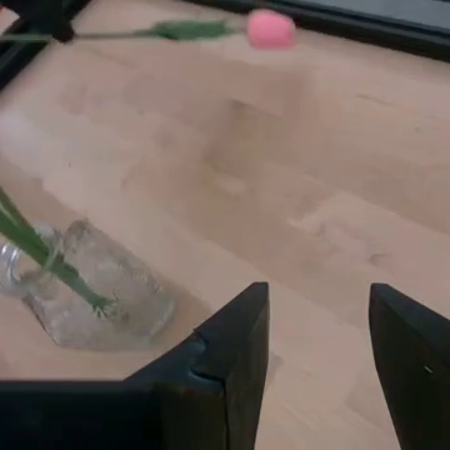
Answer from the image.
**Question:** Forward distance along the gripper's axis, fingertips to the pink tulip?
**Answer:** The forward distance from the fingertips along the gripper's axis to the pink tulip is 36.1 centimeters.

**Question:** Left or right of the gripper: the pink tulip?
**Answer:** From the hand's current position, the pink tulip is to the left.

